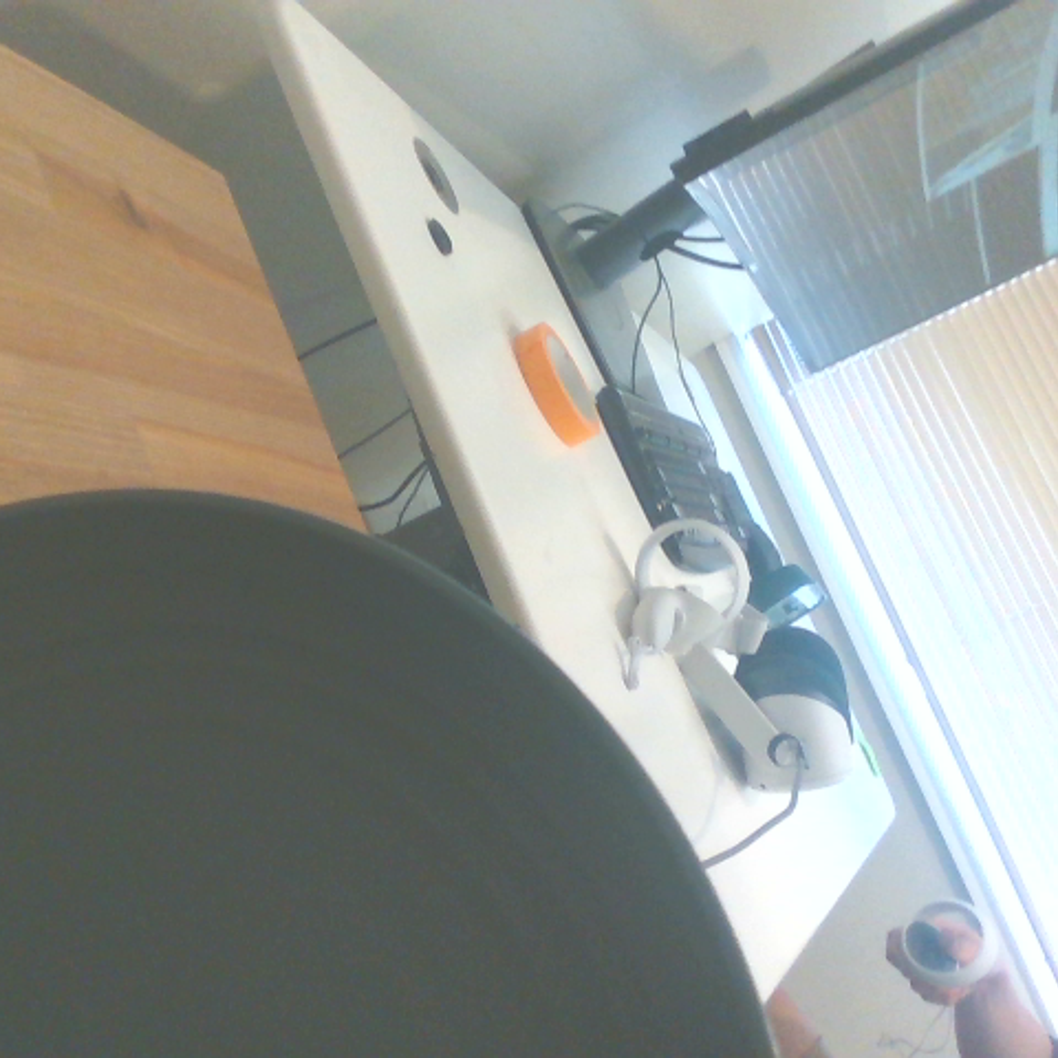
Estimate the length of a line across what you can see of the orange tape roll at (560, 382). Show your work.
Real size ≈ 10.6 cm
Edges: (528, 329), (584, 441)
Size in pixels = √((584 - 528)² + (441 - 329)²) = 125 px
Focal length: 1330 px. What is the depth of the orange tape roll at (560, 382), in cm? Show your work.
Distance from the camera = focal length · real size / size in pixels = 1330 · 10.6 / 125 = 112.8 cm
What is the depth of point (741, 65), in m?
1.596
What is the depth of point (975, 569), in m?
2.413
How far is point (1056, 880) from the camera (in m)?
2.323
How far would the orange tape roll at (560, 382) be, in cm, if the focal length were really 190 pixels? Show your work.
Distance from the camera = focal length · real size / size in pixels = 190 · 10.6 / 125 = 16.1 cm
